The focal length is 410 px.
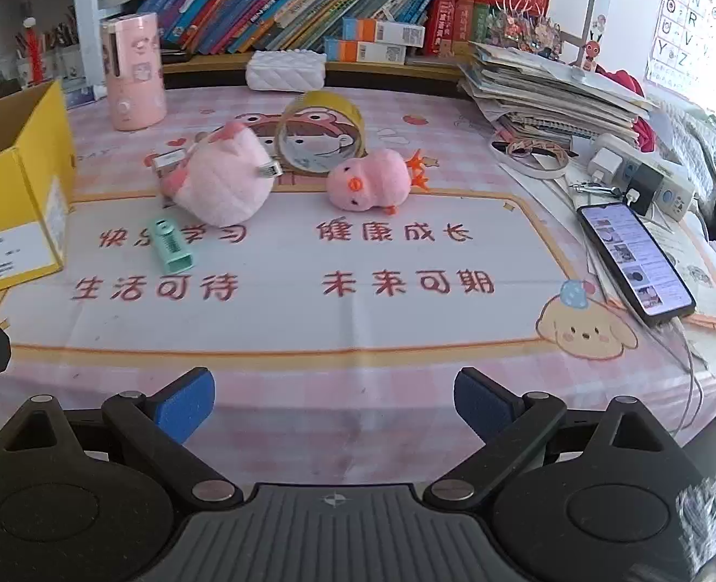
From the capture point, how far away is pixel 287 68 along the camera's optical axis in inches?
21.83

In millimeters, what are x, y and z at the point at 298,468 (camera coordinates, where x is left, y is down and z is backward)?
(32, 98, -207)

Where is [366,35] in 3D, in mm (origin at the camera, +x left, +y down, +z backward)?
(-20, -445, -611)

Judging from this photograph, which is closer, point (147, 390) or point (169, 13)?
point (147, 390)

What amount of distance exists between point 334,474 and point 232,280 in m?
0.159

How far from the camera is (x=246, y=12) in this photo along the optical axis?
1.975 feet

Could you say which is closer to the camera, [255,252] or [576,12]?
[255,252]

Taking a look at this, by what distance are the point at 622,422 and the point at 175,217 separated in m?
0.361

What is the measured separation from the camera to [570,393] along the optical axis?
0.248 metres

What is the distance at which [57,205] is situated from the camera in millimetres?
287

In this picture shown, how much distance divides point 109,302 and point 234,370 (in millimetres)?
117

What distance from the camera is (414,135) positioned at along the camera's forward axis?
513 mm

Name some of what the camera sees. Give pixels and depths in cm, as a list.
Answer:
- tablecloth (293,328): 26.6 cm

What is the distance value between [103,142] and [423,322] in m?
0.476

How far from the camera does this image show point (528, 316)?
296mm

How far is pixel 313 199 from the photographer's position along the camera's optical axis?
37.6 centimetres

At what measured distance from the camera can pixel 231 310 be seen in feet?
0.888

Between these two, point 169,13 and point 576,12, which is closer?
point 169,13
